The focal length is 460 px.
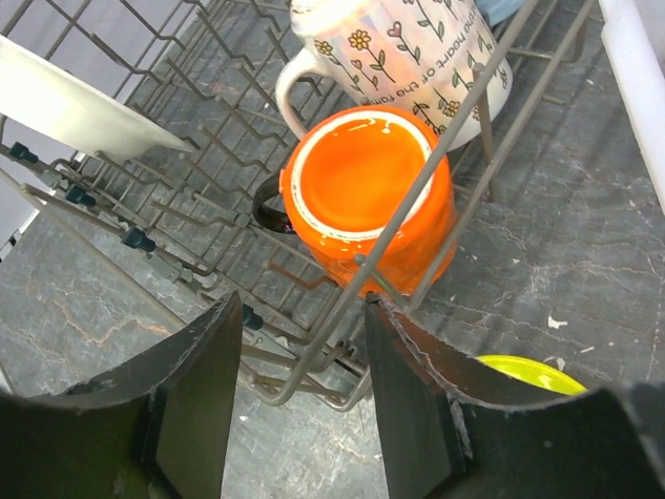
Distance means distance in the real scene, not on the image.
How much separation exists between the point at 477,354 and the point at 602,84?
21.3 cm

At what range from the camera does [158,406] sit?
6.5 cm

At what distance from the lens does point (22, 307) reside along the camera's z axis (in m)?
0.472

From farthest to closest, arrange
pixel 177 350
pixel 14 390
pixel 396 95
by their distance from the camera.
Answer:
pixel 14 390 > pixel 396 95 > pixel 177 350

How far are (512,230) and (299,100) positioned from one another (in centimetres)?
22.5

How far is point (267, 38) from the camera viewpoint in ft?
1.562

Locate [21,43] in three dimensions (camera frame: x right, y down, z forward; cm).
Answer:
(-31.6, -20.9, 44.0)

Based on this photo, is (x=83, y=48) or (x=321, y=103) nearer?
(x=321, y=103)

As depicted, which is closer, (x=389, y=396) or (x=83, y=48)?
(x=389, y=396)

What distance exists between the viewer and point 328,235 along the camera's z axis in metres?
0.216

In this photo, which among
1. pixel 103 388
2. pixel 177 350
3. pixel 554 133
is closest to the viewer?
pixel 103 388

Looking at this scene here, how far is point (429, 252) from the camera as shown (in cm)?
23.0

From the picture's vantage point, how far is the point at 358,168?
0.739ft

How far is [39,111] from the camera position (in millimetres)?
292

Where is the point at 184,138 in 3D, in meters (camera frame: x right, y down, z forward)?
(-0.150, -0.112, 0.450)

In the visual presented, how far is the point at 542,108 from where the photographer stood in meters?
0.342

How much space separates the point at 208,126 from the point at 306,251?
19.5cm

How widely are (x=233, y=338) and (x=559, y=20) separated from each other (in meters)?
0.367

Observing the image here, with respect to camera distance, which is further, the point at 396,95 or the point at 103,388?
the point at 396,95

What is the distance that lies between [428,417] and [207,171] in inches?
15.88

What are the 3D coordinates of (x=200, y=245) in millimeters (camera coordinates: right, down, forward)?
(-122, -4, 411)

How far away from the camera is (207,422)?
0.095 meters

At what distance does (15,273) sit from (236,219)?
29.9cm
